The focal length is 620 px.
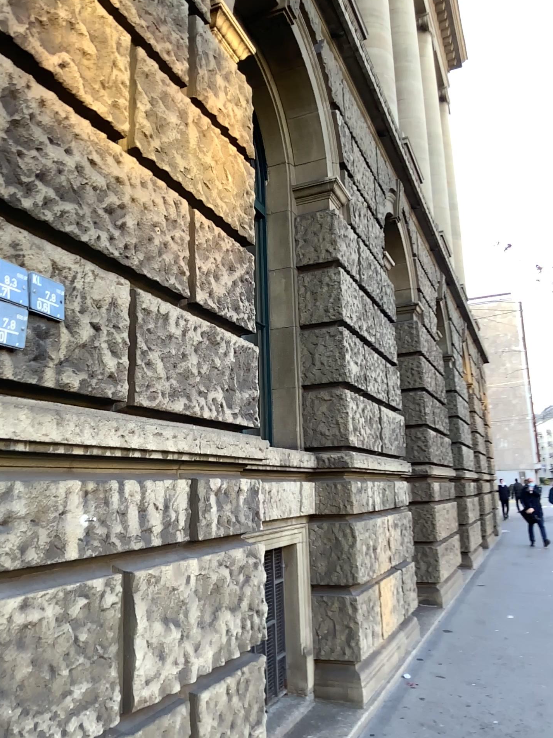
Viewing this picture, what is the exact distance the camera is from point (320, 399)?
4.87 meters

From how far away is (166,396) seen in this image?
2424mm

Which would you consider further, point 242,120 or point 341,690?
point 341,690

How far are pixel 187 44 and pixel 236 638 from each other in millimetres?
2720

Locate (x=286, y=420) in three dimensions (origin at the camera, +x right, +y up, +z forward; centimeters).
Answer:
(8, -41, 492)

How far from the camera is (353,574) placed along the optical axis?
16.3ft

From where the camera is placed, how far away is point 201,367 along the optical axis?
2.73 meters

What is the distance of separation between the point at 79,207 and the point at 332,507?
3.38 metres

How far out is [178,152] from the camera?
8.91 feet

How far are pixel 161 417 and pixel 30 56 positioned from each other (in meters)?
1.28

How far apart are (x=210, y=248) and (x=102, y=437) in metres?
1.25

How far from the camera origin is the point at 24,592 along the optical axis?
1673mm

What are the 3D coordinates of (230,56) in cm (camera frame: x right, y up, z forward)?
(-25, 170, 335)

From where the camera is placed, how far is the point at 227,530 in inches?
110

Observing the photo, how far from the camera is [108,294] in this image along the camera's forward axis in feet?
7.01

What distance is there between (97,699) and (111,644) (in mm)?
156

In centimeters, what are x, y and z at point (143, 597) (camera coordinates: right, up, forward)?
(-46, -79, 214)

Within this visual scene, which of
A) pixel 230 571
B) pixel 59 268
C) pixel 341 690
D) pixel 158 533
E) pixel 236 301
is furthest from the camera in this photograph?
pixel 341 690

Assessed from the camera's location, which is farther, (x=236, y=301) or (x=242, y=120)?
(x=242, y=120)

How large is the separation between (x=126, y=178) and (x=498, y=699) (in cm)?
440

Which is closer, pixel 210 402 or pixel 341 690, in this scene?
pixel 210 402

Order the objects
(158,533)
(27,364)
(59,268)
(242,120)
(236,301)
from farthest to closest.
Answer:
(242,120)
(236,301)
(158,533)
(59,268)
(27,364)

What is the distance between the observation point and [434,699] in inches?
185
